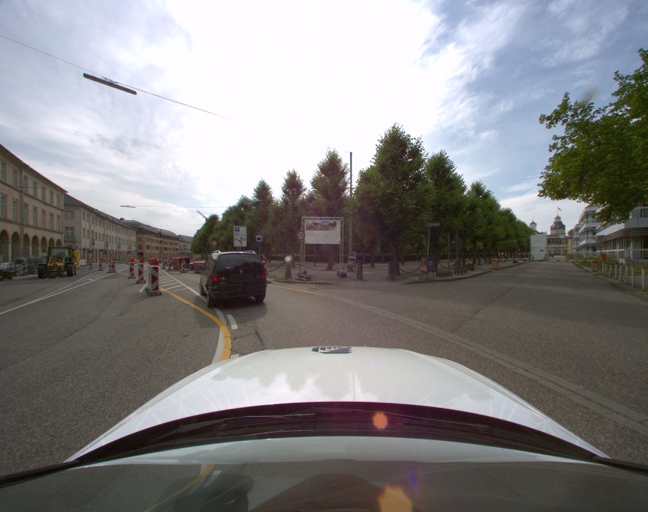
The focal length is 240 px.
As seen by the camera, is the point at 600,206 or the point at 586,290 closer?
the point at 586,290

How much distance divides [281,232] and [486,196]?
25752mm

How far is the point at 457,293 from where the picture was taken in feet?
30.2

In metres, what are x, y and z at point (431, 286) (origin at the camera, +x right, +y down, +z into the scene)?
(4.91, 1.49, 11.59)

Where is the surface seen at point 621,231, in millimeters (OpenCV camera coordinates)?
(27686, -2177, 22883)

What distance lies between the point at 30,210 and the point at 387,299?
5105 cm

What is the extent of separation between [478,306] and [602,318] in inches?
95.9

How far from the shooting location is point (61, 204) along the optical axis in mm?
44125

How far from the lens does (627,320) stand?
5.38 metres

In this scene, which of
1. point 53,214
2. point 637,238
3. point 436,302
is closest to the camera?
point 436,302

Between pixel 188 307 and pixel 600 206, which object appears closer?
pixel 188 307

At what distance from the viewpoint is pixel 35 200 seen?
3504 centimetres

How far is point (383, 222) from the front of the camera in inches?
613

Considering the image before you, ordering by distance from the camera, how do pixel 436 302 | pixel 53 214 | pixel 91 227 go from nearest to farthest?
pixel 436 302 → pixel 53 214 → pixel 91 227

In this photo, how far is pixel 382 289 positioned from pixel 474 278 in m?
8.22

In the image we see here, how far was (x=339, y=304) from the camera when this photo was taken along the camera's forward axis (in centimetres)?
746

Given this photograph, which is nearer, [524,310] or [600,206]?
[524,310]

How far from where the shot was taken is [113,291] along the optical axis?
38.9 feet

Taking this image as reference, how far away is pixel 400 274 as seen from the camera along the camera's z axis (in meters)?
16.4

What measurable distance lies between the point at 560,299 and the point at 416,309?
525 cm

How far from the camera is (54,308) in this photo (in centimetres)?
793

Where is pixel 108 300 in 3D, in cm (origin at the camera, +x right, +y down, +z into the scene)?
(-837, 173, 921)

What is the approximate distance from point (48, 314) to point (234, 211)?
3189 cm
